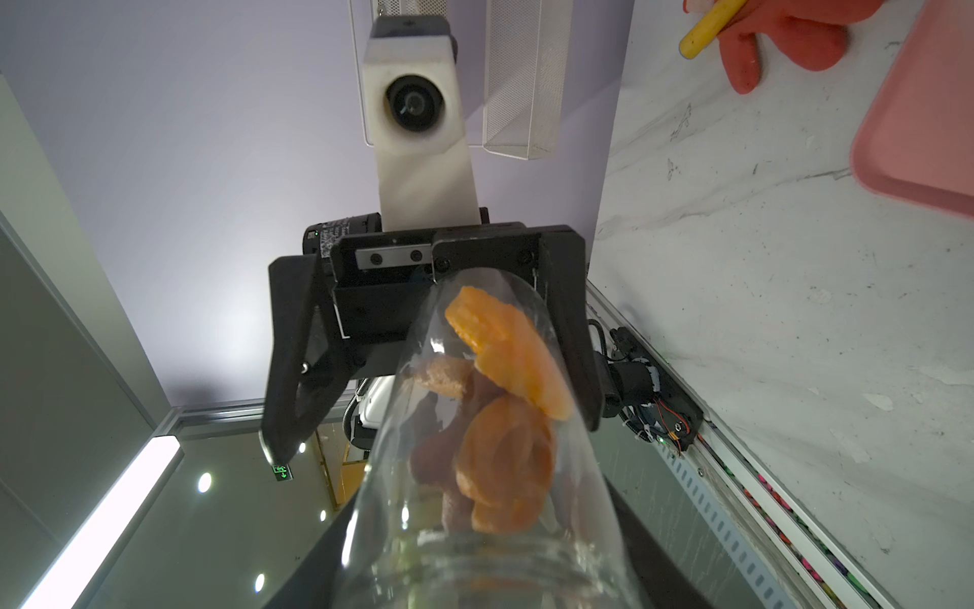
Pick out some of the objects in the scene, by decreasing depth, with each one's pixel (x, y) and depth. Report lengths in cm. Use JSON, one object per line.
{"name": "yellow stick", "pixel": [708, 27], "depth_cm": 37.0}
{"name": "red plush toy", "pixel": [813, 34], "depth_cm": 28.3}

